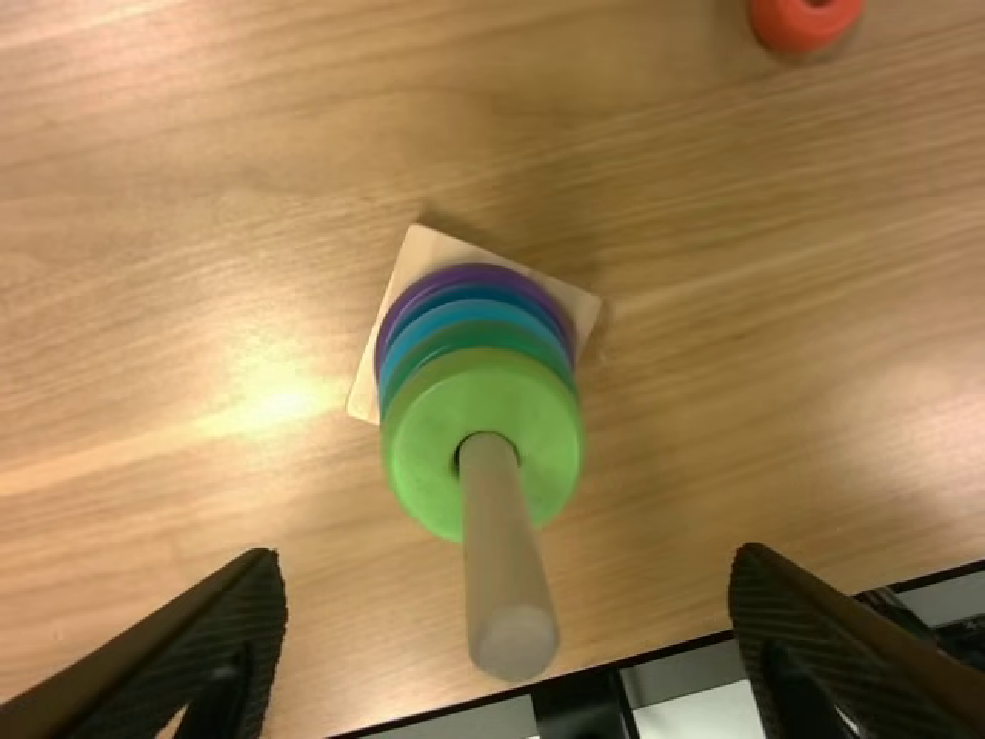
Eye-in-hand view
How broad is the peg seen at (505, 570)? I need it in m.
0.013 m.
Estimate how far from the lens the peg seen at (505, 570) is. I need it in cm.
9.7 cm.
